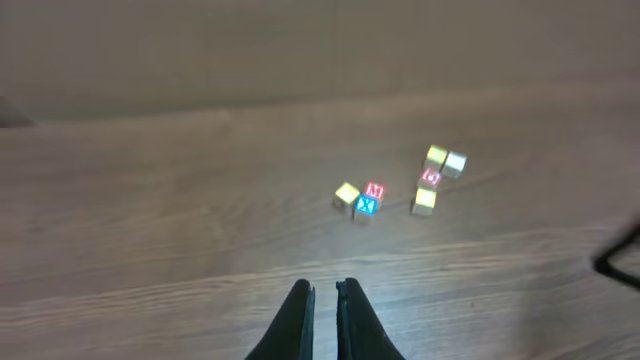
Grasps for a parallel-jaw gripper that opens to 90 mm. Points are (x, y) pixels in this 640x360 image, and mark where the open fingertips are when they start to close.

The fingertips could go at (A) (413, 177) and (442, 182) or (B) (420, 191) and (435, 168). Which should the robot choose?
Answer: A

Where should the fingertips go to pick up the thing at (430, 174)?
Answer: [[409, 189], [438, 199]]

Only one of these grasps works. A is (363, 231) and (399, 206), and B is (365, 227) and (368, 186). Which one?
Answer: B

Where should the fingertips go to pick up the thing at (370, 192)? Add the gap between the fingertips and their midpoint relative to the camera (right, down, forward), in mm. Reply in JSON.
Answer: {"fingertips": [[331, 196], [384, 207]], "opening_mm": 90, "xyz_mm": [62, 36, 546]}

